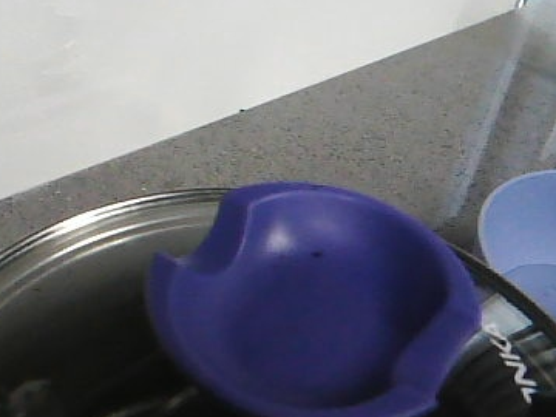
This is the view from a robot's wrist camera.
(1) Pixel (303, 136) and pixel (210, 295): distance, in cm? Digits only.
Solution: 38.4
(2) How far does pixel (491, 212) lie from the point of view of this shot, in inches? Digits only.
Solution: 15.2
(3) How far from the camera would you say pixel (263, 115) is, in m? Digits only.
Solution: 0.532
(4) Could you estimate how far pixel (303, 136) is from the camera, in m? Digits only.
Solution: 0.520
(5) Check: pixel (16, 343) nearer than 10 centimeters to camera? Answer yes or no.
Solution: No
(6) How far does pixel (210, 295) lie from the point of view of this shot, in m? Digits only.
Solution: 0.143
